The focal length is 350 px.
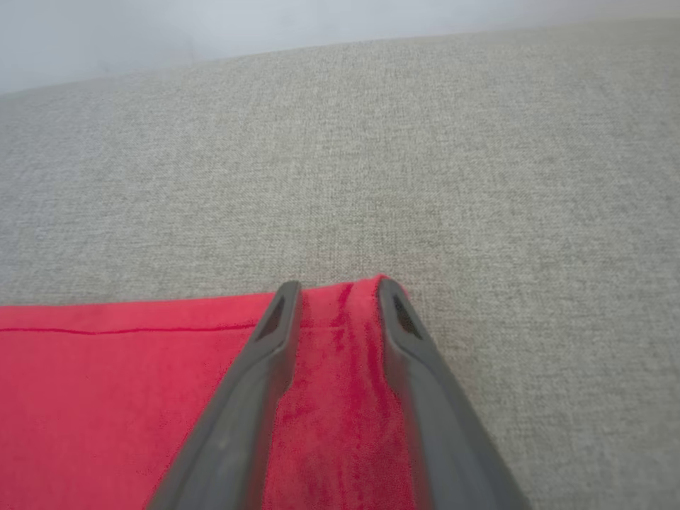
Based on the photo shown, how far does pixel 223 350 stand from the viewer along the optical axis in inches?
4.44

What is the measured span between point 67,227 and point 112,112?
0.085m

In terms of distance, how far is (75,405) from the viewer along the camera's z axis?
0.361 feet

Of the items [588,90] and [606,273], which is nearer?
[606,273]

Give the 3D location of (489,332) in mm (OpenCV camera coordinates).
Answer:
(46, 24, 103)

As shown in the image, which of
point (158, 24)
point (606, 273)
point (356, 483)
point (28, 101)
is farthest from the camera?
point (158, 24)

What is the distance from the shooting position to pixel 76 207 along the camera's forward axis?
0.516ft

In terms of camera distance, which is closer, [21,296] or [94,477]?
[94,477]

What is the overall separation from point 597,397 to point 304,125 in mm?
154

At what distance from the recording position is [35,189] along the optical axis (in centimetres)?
17.0

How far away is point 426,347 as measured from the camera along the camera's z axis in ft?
0.265

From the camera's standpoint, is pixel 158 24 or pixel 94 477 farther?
pixel 158 24

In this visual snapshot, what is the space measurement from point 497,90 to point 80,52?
16.43 inches

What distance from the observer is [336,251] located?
0.411ft

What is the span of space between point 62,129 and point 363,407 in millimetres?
222

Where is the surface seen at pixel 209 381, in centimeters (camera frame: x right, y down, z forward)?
(-4.2, 4.0, 10.8)

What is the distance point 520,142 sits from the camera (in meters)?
0.144

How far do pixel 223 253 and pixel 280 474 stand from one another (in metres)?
0.078

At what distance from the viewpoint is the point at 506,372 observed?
3.77 inches

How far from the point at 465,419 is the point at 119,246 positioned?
14.1 cm

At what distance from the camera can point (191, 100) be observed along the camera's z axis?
0.195 m

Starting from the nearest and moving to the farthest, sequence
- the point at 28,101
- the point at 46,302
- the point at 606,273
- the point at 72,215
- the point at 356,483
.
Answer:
1. the point at 356,483
2. the point at 606,273
3. the point at 46,302
4. the point at 72,215
5. the point at 28,101

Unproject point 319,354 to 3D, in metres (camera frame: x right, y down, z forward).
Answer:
(-0.006, 0.031, 0.108)
